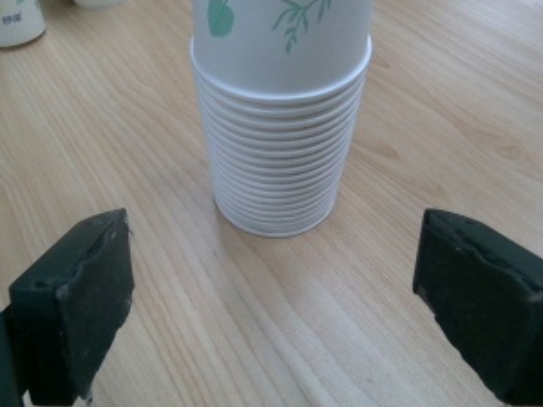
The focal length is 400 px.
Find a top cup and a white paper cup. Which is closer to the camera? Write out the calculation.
Top cup: at (281, 44), depth: about 12.4 cm
White paper cup: at (4, 17), depth: about 31.2 cm
Compare the depths: 12.4 < 31.2
Closer to the camera: top cup
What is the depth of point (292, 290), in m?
0.198
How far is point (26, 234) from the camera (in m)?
0.225
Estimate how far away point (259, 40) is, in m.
0.124
